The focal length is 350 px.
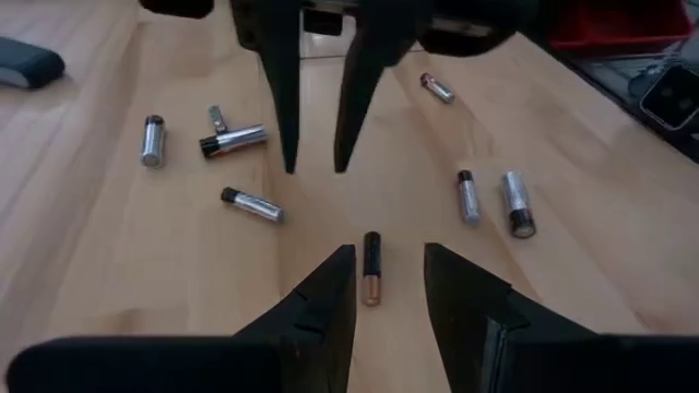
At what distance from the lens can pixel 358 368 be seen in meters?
0.166

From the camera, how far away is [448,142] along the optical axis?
0.953 feet

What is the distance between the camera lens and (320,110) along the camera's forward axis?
12.29 inches

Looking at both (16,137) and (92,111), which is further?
(92,111)

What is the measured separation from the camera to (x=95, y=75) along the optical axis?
1.105 ft

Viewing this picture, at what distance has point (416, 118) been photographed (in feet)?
1.021

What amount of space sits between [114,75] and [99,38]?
9.7 cm

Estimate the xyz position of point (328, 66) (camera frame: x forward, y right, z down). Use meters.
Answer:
(0.371, -0.025, -0.140)

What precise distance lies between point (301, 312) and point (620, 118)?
386 mm

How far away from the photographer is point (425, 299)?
0.630 ft

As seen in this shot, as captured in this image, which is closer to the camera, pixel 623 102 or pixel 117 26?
pixel 623 102

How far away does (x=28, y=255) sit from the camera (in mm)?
199

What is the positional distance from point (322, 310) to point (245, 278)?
0.142 meters

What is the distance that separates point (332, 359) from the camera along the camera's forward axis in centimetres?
6.5

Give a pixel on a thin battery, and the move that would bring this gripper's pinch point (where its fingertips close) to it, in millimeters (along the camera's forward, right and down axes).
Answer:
(371, 269), offset (88, 1, 20)

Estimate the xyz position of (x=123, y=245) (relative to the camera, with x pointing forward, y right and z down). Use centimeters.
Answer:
(20.6, -13.4, 2.7)

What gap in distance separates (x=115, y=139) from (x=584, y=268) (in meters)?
0.342
